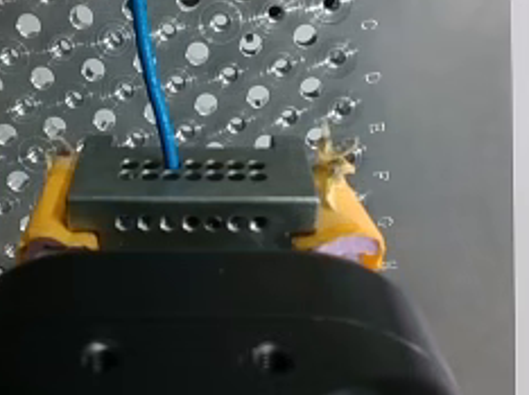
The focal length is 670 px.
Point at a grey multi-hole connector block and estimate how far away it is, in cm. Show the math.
Location: (233, 202)
Endpoints: (71, 192), (315, 192)
Size in pixels = 315 − 71 = 244 px
Real size ≈ 4.3 cm
Depth = focal length × real size ÷ size in pixels = 670 × 4.3 ÷ 244 = 11.8 cm
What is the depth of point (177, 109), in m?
0.264
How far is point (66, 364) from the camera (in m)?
0.072
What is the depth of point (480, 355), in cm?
29.6
